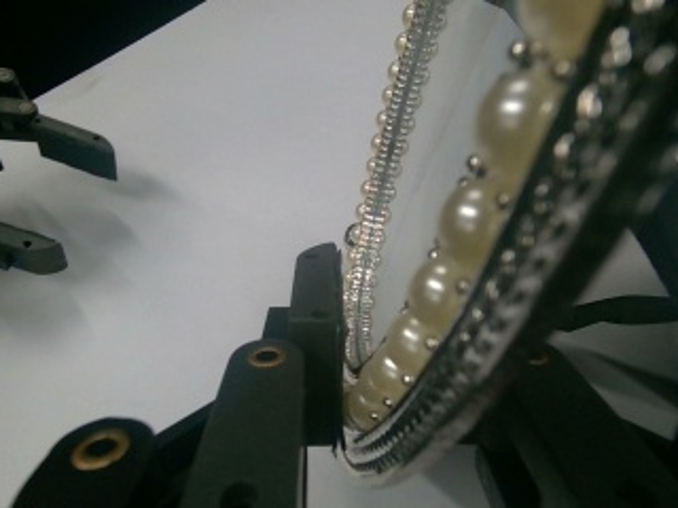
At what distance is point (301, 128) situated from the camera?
10.62 inches

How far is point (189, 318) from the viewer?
19.2 centimetres

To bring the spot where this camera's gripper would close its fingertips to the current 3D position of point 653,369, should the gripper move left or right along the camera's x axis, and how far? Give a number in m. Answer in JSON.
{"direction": "right", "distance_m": 0.087}

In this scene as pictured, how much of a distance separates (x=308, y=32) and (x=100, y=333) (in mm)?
278

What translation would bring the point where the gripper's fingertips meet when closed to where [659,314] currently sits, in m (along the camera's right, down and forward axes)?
(0.097, 0.013, 0.037)

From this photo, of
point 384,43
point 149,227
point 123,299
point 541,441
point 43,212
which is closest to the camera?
point 541,441

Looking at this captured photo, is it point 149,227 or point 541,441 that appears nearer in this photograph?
point 541,441

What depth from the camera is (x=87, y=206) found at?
0.268 m

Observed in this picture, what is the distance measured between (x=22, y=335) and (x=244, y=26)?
0.315 meters

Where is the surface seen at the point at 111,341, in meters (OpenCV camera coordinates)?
(-0.097, 0.037, 0.193)

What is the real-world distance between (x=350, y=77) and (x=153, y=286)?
181mm

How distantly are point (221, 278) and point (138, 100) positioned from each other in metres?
0.221

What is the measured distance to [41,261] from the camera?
0.192 meters

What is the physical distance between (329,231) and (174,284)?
0.243 ft

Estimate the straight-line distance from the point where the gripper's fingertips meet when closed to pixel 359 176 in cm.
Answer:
12.4

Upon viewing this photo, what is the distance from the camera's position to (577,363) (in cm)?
14.5

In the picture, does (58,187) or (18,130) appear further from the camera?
(58,187)

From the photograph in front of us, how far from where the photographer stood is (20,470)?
0.532ft

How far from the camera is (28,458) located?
165mm

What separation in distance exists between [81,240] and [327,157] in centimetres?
14.1

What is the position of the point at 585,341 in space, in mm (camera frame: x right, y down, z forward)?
(79, 28, 148)

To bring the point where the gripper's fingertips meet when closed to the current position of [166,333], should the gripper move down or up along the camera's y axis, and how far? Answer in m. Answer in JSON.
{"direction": "down", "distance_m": 0.027}

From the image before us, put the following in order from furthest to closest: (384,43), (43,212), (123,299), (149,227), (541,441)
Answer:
(384,43)
(43,212)
(149,227)
(123,299)
(541,441)

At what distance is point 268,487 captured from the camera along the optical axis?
46 mm

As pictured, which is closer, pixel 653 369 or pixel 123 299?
pixel 653 369

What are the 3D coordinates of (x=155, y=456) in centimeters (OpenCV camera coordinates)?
(-2.3, 2.5, 5.6)

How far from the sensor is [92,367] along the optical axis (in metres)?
0.187
